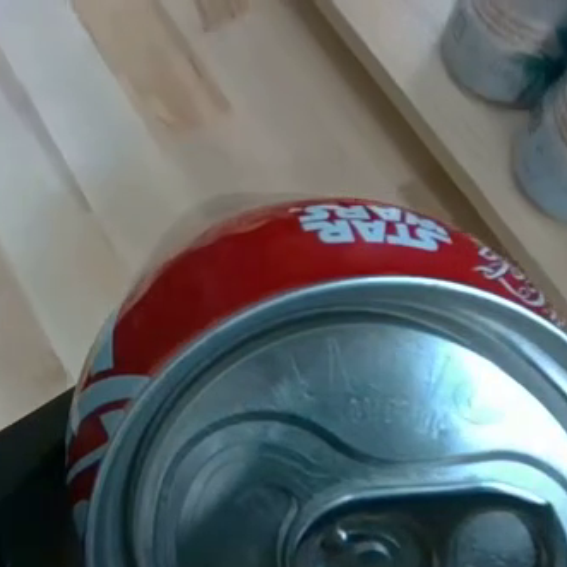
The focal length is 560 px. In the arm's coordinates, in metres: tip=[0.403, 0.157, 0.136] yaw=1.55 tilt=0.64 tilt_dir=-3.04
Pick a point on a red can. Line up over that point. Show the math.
Red can: pixel (295, 245)
Going straight down, the gripper lands at: (306, 401)
Gap right in the picture ~ -0.001 m
Gap up in the picture ~ 0.011 m
Picture right, in the arm's axes = (cos(yaw), sin(yaw)) = (cos(1.55), sin(1.55)) = (0.021, 1.000)
Picture up, in the arm's axes = (-sin(yaw), cos(yaw)) = (-1.000, 0.021)
Move = gap right * picture right + gap up * picture up = -0.001 * (0.021, 1.000) + 0.011 * (-1.000, 0.021) = (-0.011, -0.001) m
Target = tip + move = (0.403, 0.157) + (-0.011, -0.001) = (0.392, 0.156) m
Distance to move = sqrt((-0.011)**2 + (-0.001)**2) = 0.011 m
Lined up before moving (within 0.02 m)? 0.011 < 0.02, so yes
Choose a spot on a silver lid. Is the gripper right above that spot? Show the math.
Silver lid: pixel (374, 463)
Going straight down, the gripper lands at: (306, 401)
Gap right in the picture ~ 0.006 m
Gap up in the picture ~ -0.012 m
Picture right, in the arm's axes = (cos(yaw), sin(yaw)) = (cos(1.55), sin(1.55)) = (0.021, 1.000)
Picture up, in the arm's axes = (-sin(yaw), cos(yaw)) = (-1.000, 0.021)
Move = gap right * picture right + gap up * picture up = 0.006 * (0.021, 1.000) + (-0.012) * (-1.000, 0.021) = (0.012, 0.006) m
Target = tip + move = (0.403, 0.157) + (0.012, 0.006) = (0.415, 0.163) m
Distance to move = sqrt(0.012**2 + 0.006**2) = 0.013 m
Lined up (within 0.02 m)? 0.013 < 0.02, so yes
